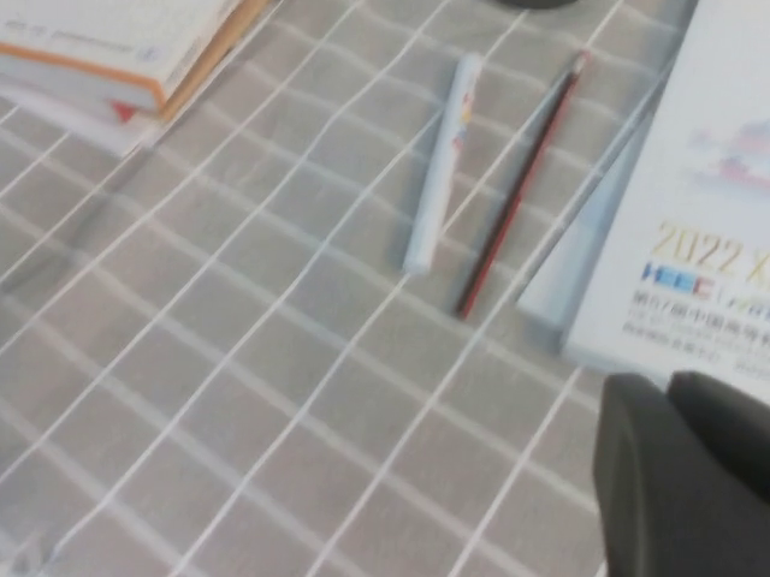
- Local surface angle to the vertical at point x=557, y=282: 89 degrees
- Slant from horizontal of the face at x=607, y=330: 2 degrees
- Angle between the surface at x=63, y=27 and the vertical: 89 degrees
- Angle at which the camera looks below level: 59 degrees
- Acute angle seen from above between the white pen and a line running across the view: 76 degrees
